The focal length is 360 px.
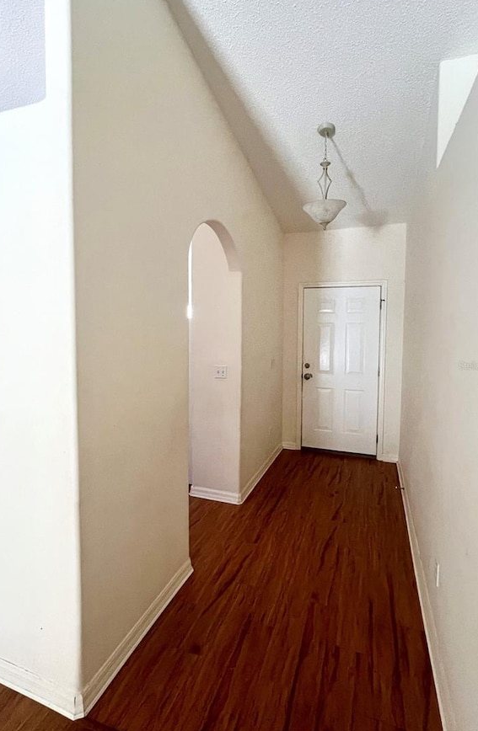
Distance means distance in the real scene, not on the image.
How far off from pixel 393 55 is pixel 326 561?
112 inches

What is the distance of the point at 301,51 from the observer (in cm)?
189

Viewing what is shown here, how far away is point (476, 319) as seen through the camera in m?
1.19

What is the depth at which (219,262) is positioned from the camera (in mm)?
2865

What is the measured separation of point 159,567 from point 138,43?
2406 millimetres

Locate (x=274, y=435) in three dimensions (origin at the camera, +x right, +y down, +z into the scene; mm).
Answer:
(388, 774, 3976)

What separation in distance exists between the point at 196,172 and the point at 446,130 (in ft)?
4.21

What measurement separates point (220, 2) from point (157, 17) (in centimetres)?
31

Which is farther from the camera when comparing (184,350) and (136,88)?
(184,350)

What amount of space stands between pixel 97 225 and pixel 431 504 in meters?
1.99

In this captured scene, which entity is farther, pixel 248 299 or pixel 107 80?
pixel 248 299

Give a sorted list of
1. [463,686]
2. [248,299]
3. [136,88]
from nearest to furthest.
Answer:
[463,686] < [136,88] < [248,299]

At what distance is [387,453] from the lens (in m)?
3.95

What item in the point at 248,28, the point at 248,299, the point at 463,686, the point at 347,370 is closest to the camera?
the point at 463,686

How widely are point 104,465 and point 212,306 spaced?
5.84ft

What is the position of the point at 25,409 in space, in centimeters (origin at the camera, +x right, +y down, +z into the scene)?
(-80, 17, 134)

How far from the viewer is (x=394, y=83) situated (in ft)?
6.68

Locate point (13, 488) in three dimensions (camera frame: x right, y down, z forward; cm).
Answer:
(-87, 48, 138)

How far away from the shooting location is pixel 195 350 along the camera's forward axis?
10.0 ft

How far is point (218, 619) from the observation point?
1773mm

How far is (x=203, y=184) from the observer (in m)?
2.11

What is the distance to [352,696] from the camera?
141 centimetres

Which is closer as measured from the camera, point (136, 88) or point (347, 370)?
point (136, 88)
